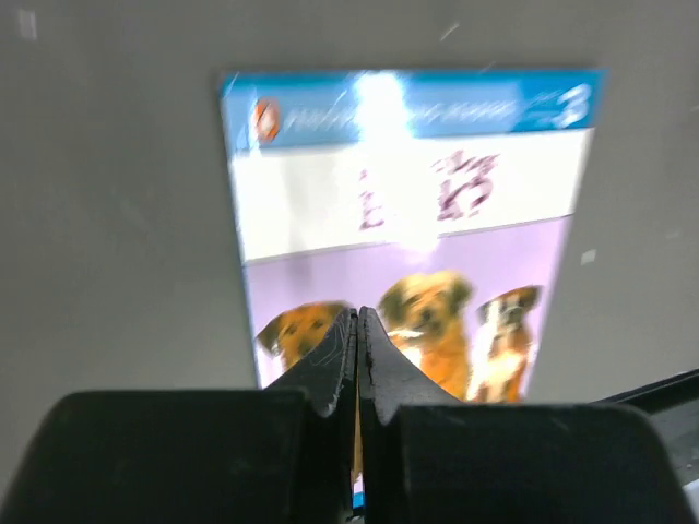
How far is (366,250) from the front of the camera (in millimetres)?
179

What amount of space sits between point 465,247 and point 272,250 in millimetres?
88

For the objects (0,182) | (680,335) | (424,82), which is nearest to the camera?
(0,182)

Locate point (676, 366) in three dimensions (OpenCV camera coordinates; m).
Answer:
(0.240, 0.077, 0.314)

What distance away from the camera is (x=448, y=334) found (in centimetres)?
21.6

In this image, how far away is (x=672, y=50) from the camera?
0.19m

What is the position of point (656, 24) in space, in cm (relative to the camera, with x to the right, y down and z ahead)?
(13.1, -10.3, 18.3)

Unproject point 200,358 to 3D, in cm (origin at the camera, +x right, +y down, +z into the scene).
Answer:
(-6.5, 4.0, 17.9)

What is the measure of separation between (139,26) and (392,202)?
0.10 m

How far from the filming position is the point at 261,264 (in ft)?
0.55

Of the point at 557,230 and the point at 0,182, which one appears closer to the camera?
the point at 0,182

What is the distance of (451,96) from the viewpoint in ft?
0.53

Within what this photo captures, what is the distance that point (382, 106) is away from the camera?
0.512 feet

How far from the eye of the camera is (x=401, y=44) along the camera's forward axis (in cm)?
15.1

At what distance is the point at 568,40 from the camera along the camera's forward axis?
0.17 m

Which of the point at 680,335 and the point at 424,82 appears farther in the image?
the point at 680,335

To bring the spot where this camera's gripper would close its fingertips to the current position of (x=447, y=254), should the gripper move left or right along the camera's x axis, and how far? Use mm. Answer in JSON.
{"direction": "right", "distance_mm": 41}

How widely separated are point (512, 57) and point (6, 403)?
0.24 meters

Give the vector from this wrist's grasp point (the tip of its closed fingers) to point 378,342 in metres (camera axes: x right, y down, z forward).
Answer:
(0.005, 0.001, -0.041)

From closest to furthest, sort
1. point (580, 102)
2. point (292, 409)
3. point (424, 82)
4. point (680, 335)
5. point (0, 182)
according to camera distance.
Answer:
point (292, 409) < point (0, 182) < point (424, 82) < point (580, 102) < point (680, 335)

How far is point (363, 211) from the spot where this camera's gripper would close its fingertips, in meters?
0.04

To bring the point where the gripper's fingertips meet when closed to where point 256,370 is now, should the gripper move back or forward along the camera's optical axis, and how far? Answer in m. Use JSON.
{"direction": "forward", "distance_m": 0.041}

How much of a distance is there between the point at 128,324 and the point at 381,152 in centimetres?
11.7

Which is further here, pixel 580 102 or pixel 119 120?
pixel 580 102

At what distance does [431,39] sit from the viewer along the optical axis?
15.4 centimetres

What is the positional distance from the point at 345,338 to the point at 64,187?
105 mm
